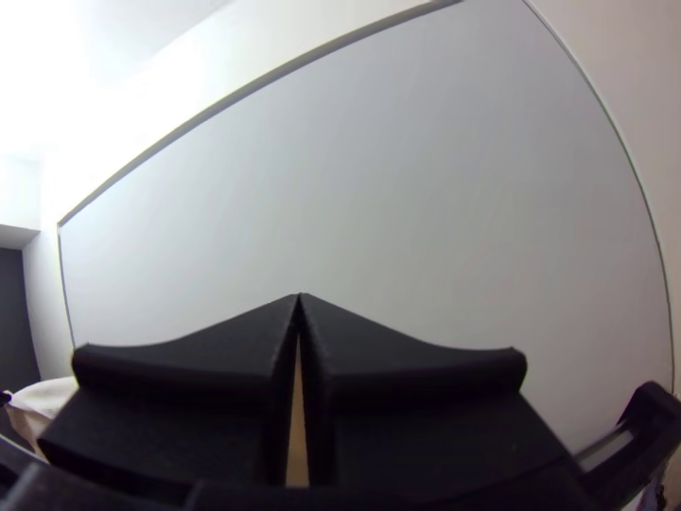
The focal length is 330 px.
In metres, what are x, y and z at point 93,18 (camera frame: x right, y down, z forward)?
(-0.895, -0.857, 0.685)

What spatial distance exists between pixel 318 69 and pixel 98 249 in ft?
2.985

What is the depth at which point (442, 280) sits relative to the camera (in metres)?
0.628

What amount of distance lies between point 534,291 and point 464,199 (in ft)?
0.806

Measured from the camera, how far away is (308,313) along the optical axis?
8.0 centimetres

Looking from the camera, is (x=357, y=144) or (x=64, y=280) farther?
(x=64, y=280)

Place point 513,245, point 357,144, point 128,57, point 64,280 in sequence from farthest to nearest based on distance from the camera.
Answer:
1. point 64,280
2. point 128,57
3. point 357,144
4. point 513,245

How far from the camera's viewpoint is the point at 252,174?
737mm

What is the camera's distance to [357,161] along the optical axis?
67.7 cm

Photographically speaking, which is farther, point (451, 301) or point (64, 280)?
point (64, 280)

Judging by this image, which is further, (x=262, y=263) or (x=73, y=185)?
(x=73, y=185)

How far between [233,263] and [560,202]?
75.2 centimetres

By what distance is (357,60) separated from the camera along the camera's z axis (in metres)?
0.687

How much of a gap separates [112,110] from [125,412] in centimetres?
132.1

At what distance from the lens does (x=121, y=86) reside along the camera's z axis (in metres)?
0.931

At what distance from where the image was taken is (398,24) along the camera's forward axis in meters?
0.664

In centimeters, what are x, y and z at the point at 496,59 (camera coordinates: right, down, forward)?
(38.9, -44.6, 60.6)

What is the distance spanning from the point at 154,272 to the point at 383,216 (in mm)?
634

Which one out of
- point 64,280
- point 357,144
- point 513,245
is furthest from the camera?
point 64,280

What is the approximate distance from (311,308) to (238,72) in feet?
2.907

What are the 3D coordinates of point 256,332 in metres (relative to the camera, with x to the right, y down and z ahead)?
(-0.017, 0.016, 0.064)

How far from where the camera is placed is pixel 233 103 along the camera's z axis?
765 mm

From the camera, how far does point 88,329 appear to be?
89.1cm
